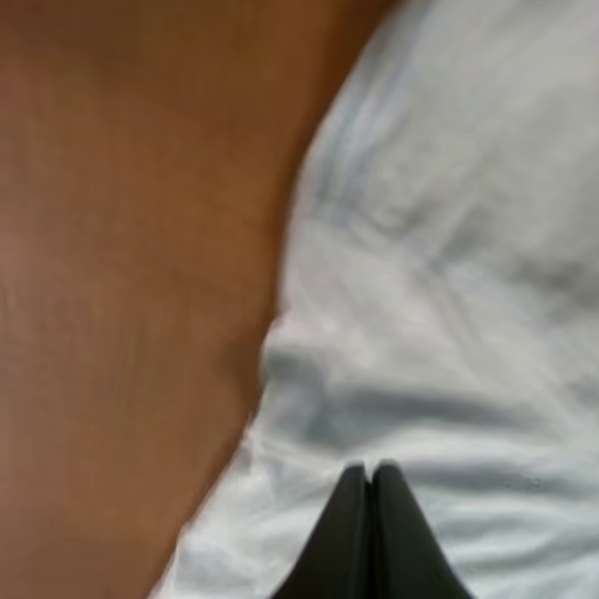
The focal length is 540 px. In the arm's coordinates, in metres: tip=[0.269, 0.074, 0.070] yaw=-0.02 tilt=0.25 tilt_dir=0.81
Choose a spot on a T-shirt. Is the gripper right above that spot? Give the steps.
T-shirt: pixel (594, 250)
Going straight down, the gripper lands at: (331, 342)
Error right in the image ≈ 0.085 m
Error up in the image ≈ 0.029 m
Image right, in the arm's axes = (cos(yaw), sin(yaw)) = (cos(-0.02), sin(-0.02)) = (1.000, -0.020)
Image up, in the arm's axes = (-sin(yaw), cos(yaw)) = (0.020, 1.000)
Move = error right × image right + error up × image up = 0.085 × (1.000, -0.020) + 0.029 × (0.020, 1.000) = (0.086, 0.027) m
New position = tip + move = (0.269, 0.074) + (0.086, 0.027) = (0.355, 0.101) m
Length of the move = √(0.086² + 0.027²) = 0.090 m
Lined up (within 0.02 m)? 0.090 ≥ 0.02, so no
